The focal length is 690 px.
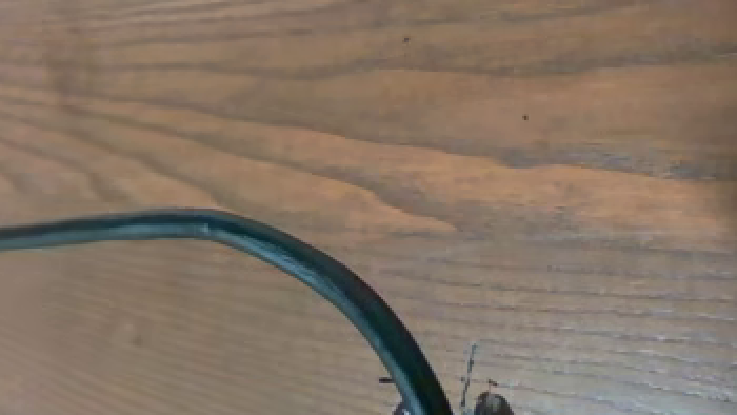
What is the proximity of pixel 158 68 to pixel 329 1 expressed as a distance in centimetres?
10.4

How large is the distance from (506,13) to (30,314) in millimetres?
287

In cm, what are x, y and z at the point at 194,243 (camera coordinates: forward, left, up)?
(28.3, 6.9, -1.4)

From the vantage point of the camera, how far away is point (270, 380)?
0.24 meters

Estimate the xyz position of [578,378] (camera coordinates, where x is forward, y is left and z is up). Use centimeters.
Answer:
(17.0, -5.4, -4.4)

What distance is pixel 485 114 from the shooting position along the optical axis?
0.20 meters

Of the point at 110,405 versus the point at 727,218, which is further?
the point at 110,405

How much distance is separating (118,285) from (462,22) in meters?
0.20

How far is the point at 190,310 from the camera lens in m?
0.28

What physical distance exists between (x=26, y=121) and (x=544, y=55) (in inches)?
12.33

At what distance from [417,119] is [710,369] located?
11.2 cm

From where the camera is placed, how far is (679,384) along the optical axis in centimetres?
15.3

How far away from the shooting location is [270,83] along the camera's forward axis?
26.5cm

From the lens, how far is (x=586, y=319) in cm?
17.1

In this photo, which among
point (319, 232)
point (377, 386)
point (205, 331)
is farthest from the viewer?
point (205, 331)

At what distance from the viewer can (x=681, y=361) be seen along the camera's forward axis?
0.15 meters

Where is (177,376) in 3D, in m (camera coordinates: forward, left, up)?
(0.277, 0.074, -0.066)

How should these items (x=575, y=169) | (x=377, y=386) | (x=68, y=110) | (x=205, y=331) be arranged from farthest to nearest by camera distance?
1. (x=68, y=110)
2. (x=205, y=331)
3. (x=377, y=386)
4. (x=575, y=169)

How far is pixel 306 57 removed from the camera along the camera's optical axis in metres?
0.25

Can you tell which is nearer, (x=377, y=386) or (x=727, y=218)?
(x=727, y=218)

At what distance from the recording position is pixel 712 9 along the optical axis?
16.0 centimetres

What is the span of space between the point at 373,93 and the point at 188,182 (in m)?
0.10
